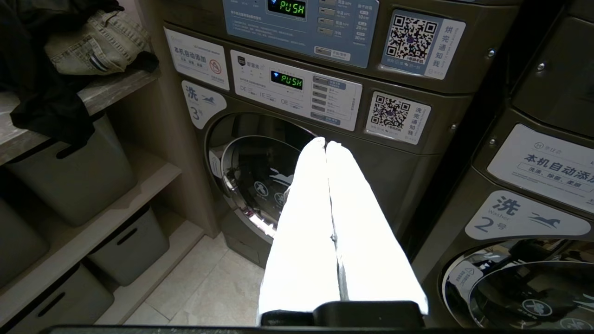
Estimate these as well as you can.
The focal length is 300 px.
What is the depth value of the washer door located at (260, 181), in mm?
906 millimeters.
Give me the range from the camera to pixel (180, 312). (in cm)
122.3 centimeters.
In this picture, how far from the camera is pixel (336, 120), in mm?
613 millimeters.
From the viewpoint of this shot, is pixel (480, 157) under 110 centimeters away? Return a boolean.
True
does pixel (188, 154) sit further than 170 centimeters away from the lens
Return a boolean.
False
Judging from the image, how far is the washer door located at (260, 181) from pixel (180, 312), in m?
0.723 meters.
